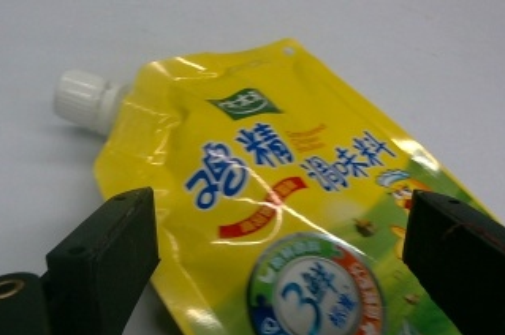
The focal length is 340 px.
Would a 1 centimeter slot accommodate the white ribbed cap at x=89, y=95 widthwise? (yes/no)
no
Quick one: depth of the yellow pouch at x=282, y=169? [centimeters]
13.0 centimeters.
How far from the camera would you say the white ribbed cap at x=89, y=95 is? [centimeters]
Around 12.7 centimeters.
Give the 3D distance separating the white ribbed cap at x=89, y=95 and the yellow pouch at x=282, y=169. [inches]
They're about 3.0 inches apart.
